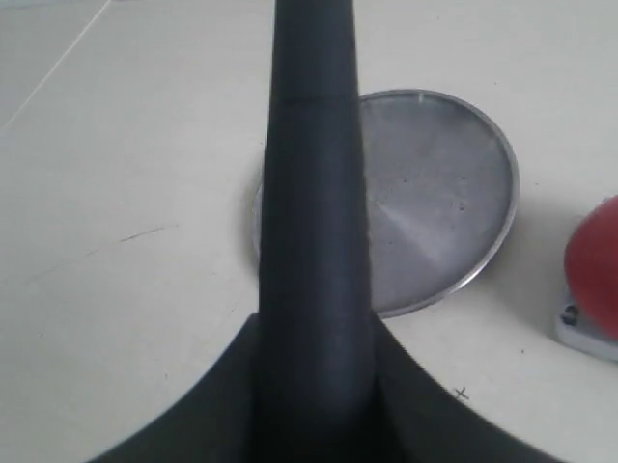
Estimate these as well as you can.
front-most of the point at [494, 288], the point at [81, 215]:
the point at [494, 288]
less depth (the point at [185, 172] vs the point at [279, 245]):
the point at [279, 245]
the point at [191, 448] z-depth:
6.2 cm
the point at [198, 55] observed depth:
55.7 cm
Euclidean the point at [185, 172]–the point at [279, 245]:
39.7 cm
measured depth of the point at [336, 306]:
7.7 cm
